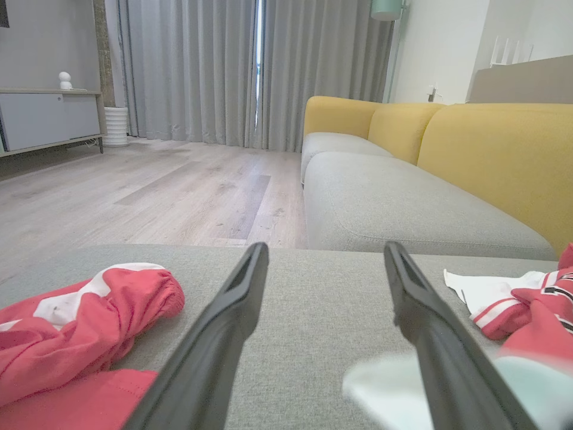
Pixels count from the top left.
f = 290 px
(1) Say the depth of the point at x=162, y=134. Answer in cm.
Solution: 363.5 centimeters
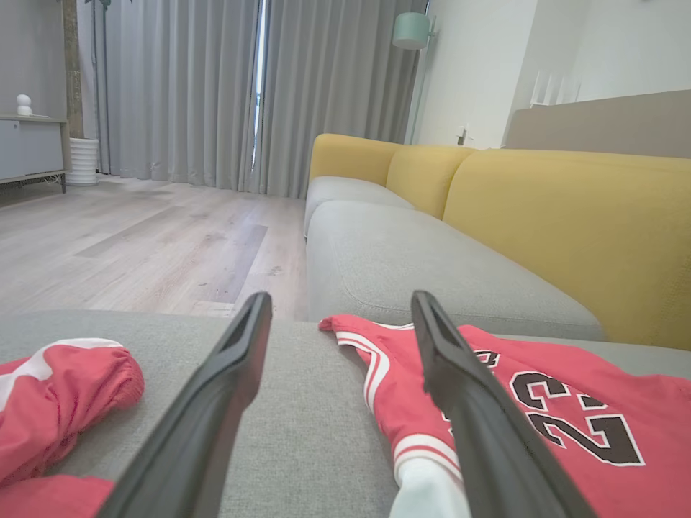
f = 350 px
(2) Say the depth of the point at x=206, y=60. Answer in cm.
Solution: 319.8 centimeters
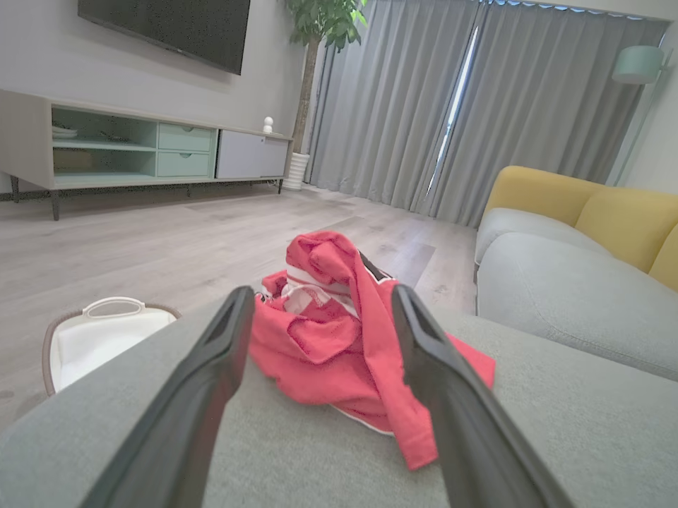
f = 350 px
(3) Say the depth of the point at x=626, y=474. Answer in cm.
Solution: 25.5 centimeters
